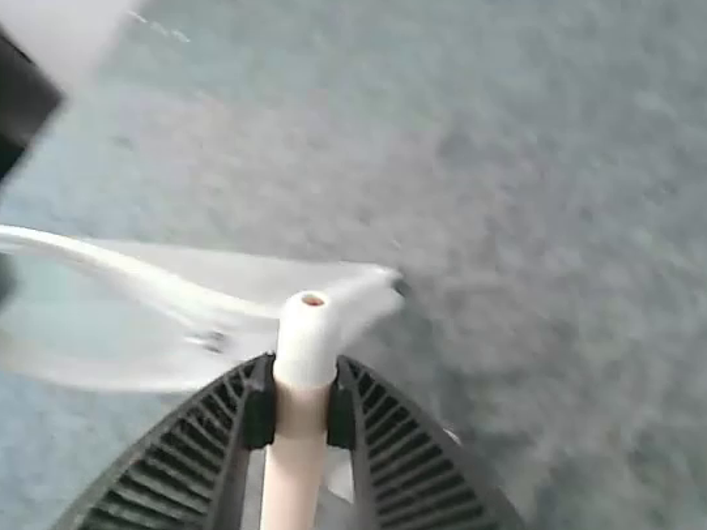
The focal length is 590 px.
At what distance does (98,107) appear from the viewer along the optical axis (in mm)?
538

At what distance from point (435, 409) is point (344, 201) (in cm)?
14.2

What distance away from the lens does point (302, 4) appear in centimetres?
49.1

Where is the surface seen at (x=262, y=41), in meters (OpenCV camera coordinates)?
(-0.075, -0.184, 0.487)

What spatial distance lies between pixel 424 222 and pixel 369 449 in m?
0.25

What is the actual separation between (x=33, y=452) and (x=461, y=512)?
1.187ft

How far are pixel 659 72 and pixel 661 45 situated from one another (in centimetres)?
2.0

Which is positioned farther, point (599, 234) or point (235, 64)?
point (235, 64)

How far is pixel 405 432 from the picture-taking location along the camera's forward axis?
0.11 meters

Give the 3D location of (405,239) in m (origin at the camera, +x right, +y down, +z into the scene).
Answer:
(0.030, -0.015, 0.340)

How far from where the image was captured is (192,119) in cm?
46.8

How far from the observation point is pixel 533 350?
28.8 cm

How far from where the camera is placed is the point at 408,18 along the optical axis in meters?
0.43

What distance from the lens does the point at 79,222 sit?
455 millimetres

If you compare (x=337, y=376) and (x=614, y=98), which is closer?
(x=337, y=376)

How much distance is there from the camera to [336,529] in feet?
0.95

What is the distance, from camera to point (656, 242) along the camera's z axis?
29.0 cm

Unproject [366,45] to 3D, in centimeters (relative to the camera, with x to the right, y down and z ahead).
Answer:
(0.9, -15.8, 42.8)

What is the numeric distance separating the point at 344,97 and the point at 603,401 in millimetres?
255

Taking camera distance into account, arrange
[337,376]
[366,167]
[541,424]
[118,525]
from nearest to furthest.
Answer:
1. [118,525]
2. [337,376]
3. [541,424]
4. [366,167]

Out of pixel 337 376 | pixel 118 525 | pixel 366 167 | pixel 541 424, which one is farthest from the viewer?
pixel 366 167

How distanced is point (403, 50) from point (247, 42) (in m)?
0.15

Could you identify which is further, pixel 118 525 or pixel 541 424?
pixel 541 424
